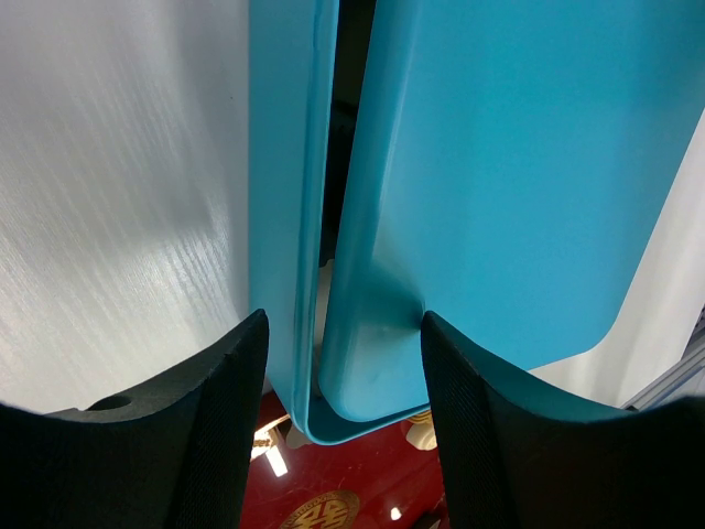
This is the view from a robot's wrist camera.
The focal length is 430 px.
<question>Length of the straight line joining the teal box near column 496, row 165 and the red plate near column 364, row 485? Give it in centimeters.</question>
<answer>roughly 26.6 cm</answer>
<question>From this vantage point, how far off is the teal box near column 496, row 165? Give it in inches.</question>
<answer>roughly 5.2 in</answer>
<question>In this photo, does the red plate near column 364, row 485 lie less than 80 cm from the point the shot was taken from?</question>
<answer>yes</answer>
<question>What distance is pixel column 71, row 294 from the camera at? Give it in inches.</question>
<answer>roughly 6.2 in</answer>
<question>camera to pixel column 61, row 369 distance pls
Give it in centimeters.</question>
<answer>roughly 16.7 cm</answer>
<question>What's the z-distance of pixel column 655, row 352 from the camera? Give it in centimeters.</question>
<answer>roughly 53.2 cm</answer>
